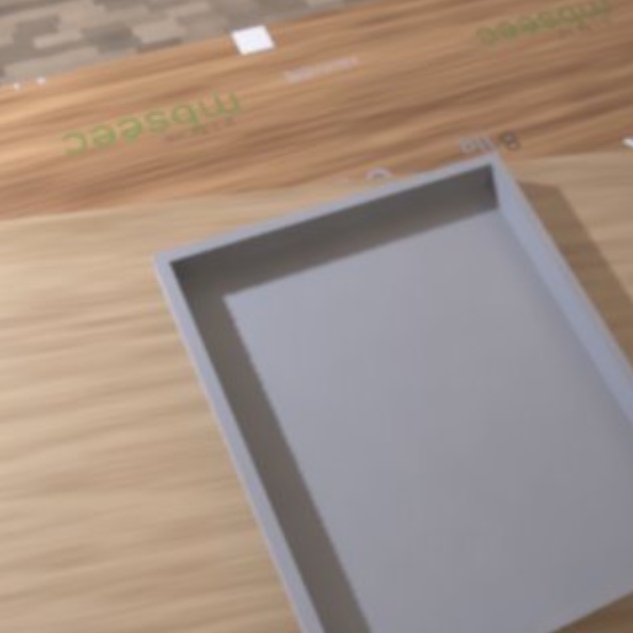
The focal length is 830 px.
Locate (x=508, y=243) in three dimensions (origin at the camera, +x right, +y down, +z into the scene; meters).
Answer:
(0.104, -0.039, 0.444)

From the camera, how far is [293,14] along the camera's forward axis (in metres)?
1.483

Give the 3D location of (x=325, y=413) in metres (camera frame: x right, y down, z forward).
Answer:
(0.005, 0.046, 0.392)

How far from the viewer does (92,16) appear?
1.462m

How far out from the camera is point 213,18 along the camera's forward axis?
1.471 meters

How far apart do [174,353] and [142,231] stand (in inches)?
2.89

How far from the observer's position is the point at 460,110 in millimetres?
499

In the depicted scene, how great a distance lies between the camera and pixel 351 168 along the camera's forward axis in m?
0.474

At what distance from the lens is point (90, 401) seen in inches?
15.63

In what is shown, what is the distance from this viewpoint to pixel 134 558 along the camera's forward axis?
1.179 ft

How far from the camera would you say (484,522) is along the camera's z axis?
0.365m

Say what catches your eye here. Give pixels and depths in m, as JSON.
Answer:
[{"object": "tray", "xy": [432, 422], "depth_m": 0.390}]
